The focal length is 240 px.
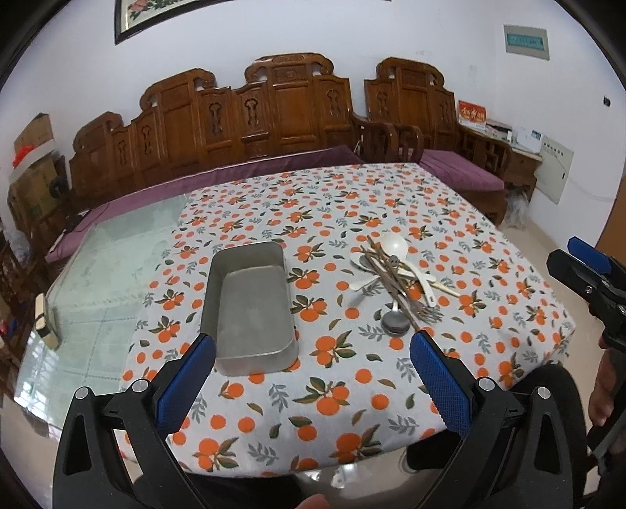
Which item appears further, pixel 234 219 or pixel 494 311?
pixel 234 219

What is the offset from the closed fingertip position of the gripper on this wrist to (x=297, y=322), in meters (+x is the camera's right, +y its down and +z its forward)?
(-0.022, 0.048, 0.217)

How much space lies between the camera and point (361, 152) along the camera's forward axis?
1184mm

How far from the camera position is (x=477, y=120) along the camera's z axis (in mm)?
1248

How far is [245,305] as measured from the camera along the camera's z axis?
1.221ft

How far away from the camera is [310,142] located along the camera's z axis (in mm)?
1294

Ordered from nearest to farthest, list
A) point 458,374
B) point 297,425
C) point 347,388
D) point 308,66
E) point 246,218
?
point 458,374 < point 297,425 < point 347,388 < point 246,218 < point 308,66

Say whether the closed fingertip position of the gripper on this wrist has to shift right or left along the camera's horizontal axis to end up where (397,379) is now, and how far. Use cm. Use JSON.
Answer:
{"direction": "right", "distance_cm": 10.9}

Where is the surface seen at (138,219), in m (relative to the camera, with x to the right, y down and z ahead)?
(-0.598, -0.160, 0.658)

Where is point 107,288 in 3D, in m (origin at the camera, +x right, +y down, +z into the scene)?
(-0.504, 0.055, 0.428)

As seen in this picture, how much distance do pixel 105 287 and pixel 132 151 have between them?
4.100 feet

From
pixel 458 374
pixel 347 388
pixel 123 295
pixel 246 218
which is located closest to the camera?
pixel 458 374

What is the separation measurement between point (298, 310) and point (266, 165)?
1044mm

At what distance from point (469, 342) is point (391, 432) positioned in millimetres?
180

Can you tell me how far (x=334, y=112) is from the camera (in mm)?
1226

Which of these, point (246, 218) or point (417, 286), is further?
point (246, 218)

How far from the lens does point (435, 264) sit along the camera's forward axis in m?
0.419

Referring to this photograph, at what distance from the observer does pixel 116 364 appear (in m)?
0.286

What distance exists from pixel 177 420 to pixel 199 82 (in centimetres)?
162.2

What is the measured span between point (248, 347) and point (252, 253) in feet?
0.556

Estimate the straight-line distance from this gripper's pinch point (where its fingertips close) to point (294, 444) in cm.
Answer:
19.1

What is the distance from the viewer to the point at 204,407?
0.251 m

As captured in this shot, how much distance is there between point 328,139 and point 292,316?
1268 mm

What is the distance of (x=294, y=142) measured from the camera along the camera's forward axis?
50.52 inches

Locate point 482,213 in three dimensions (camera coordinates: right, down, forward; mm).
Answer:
(943, -296, 1074)

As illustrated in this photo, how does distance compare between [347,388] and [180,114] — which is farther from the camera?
[180,114]

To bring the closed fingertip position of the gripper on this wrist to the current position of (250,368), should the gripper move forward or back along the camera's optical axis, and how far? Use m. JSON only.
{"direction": "forward", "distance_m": 0.144}
